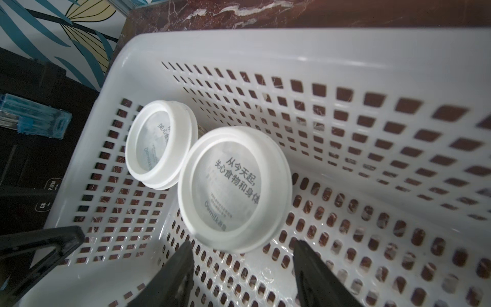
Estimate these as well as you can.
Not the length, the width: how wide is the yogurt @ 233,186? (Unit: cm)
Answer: approximately 7.0cm
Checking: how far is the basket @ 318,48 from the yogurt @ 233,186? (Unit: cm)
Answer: approximately 7.5cm
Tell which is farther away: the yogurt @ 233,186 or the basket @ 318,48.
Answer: the yogurt
